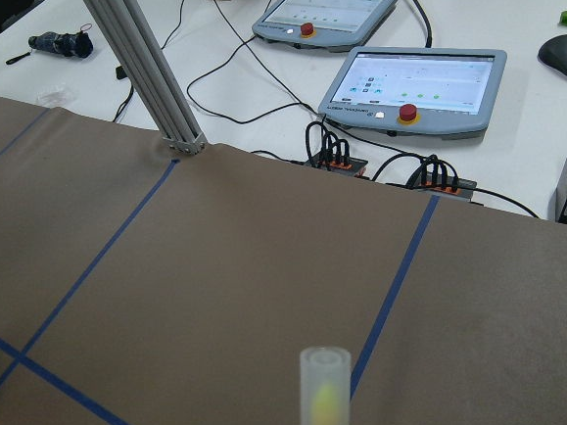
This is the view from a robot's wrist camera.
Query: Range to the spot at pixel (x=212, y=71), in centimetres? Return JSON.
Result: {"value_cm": 107.5}
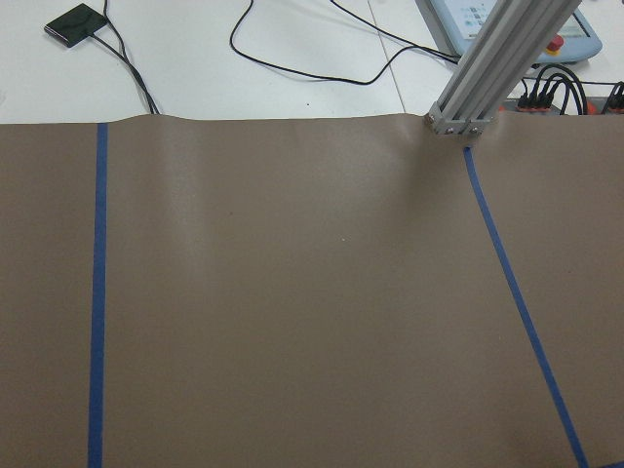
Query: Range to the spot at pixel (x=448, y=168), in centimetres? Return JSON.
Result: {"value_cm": 52.1}
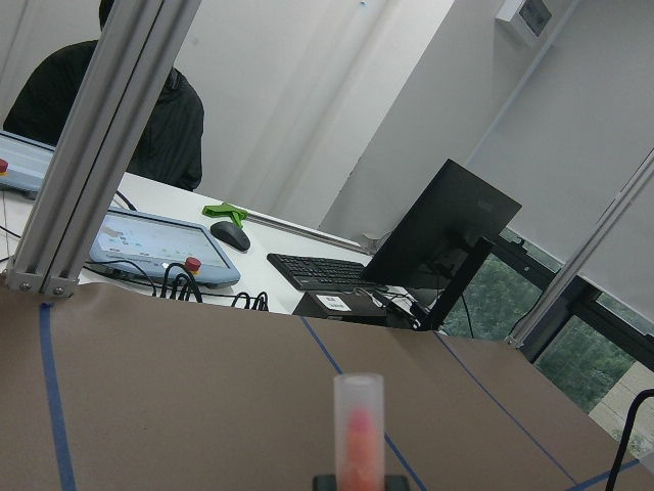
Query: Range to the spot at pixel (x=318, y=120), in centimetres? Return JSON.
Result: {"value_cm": 257.1}
